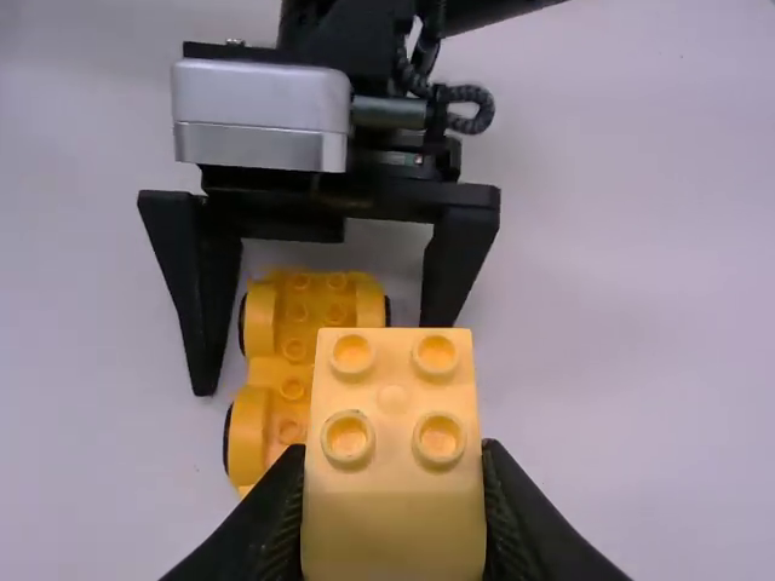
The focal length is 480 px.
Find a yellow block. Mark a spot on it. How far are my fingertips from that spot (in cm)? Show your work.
Where the fingertips would meet: pixel (392, 470), depth ≈ 9.5 cm
Yellow block: pixel (394, 495), depth ≈ 8.4 cm
Ahead = object depth − fingertip depth = 8.4 − 9.5 = -1.1 cm
Right of the fingertips ≈ 0.0 cm
Down from the fingertips ≈ 0.0 cm
Total distance = √(ahead² + right² + down²) = √((-1.1)² + 0.0² + 0.0²) = 1.1 cm
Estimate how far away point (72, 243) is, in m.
0.230
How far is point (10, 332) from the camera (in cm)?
20.4
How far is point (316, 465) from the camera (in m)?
0.085
